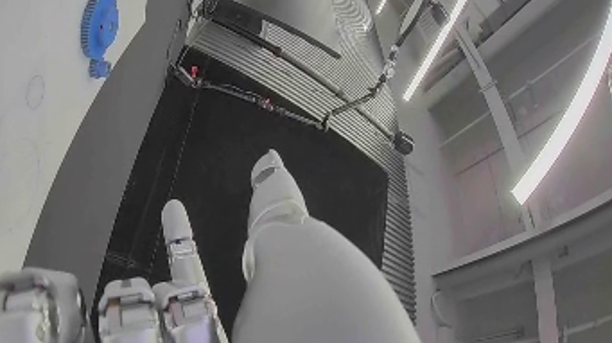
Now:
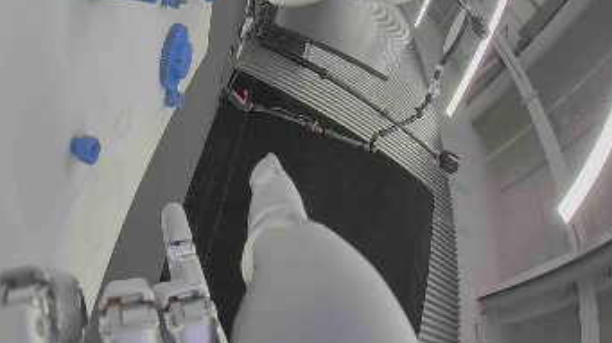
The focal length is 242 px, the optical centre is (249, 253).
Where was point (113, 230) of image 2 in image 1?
[32, 211]
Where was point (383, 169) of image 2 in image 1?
[336, 149]
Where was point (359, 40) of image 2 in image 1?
[315, 18]
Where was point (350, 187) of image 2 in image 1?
[303, 166]
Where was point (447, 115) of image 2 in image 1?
[404, 100]
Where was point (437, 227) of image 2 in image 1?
[391, 206]
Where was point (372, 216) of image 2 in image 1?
[325, 195]
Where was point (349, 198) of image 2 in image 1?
[301, 177]
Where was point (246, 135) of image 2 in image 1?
[196, 113]
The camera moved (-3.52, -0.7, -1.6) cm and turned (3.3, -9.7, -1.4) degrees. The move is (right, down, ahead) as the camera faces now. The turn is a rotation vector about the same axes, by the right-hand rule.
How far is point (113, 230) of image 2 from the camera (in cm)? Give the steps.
Same point in image 1: (32, 211)
Lens distortion: too large to triangulate
Depth ≈ 22.8 cm
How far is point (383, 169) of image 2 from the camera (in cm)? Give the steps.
Same point in image 1: (336, 149)
Lens distortion: too large to triangulate
Depth ≈ 117.3 cm
